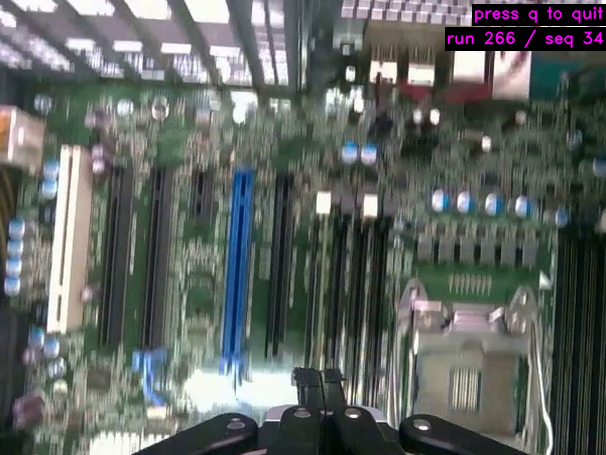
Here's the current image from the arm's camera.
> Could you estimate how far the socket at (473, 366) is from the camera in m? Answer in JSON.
{"value_m": 0.194}
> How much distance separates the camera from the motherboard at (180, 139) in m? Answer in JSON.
{"value_m": 0.200}
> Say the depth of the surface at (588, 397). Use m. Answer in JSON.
{"value_m": 0.196}
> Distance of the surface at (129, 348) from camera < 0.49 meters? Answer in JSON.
{"value": true}
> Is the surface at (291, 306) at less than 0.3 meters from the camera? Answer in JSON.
{"value": true}
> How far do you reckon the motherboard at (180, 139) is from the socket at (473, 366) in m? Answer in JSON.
{"value_m": 0.185}
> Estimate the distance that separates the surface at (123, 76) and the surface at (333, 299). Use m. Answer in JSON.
{"value_m": 0.151}
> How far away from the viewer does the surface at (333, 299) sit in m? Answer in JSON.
{"value_m": 0.196}
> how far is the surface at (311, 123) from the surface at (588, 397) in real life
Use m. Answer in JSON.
{"value_m": 0.195}
